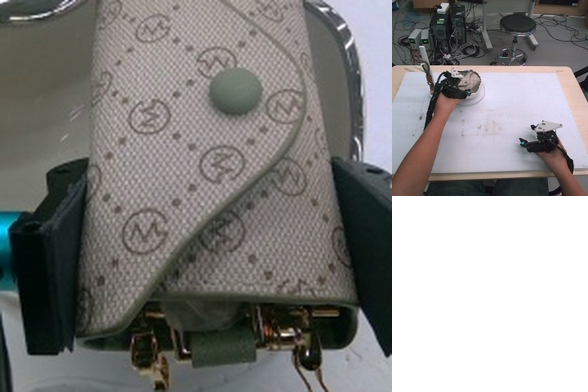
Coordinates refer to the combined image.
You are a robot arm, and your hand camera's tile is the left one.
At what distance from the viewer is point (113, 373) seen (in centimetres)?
16.0

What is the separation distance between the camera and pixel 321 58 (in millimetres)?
133

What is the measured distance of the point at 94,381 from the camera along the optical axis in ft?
0.536

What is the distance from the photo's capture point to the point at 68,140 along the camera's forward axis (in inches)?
6.17

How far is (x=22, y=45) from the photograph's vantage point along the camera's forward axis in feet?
0.399

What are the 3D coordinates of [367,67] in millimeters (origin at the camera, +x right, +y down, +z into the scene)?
(96, -72, 237)

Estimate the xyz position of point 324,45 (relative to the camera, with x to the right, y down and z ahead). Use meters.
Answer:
(0.040, -0.047, 0.131)

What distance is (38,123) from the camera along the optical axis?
14.5cm

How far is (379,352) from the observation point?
166 millimetres

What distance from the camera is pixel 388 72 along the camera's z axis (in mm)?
234

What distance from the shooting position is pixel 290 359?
167 mm
